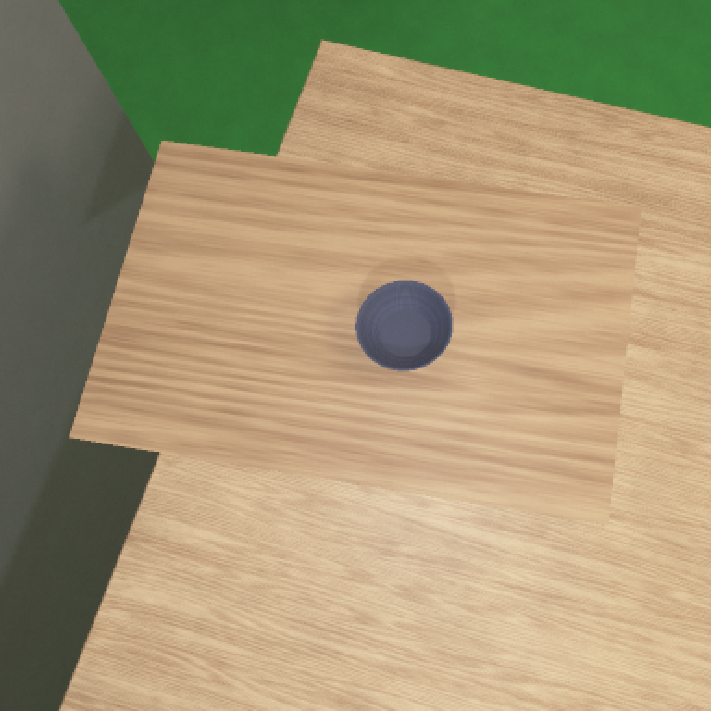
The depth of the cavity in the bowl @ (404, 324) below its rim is 0.020 meters.
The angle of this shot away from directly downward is 20°.
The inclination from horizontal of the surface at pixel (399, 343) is 1°.
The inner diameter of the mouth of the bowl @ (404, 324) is 0.084 meters.
